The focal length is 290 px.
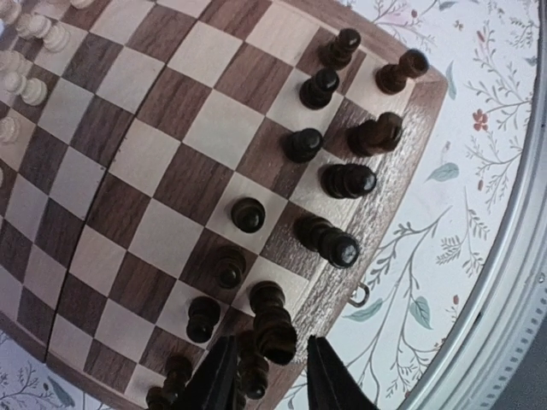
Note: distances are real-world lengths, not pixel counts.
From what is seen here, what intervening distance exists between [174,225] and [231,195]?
1.23 inches

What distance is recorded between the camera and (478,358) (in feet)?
0.615

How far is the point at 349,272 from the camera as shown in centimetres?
14.6

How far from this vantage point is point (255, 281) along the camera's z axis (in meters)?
0.142

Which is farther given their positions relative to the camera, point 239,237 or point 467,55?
point 467,55

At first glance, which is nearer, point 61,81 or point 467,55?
point 61,81

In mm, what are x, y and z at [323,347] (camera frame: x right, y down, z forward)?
(16, 45, 82)

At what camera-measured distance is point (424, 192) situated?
17.4cm

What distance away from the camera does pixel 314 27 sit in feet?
0.450

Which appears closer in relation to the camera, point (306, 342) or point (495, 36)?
point (306, 342)

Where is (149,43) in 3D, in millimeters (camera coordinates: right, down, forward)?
(-65, -84, 129)

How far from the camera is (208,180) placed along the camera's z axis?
13.7cm

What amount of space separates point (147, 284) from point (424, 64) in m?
0.173

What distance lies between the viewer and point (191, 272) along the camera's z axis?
13.8cm

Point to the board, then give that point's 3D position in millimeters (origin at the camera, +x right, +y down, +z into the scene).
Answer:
[154,171], at (-57, -15, 134)

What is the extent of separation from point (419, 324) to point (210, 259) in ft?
0.505

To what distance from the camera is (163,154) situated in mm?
134

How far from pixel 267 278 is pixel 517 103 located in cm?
24.9
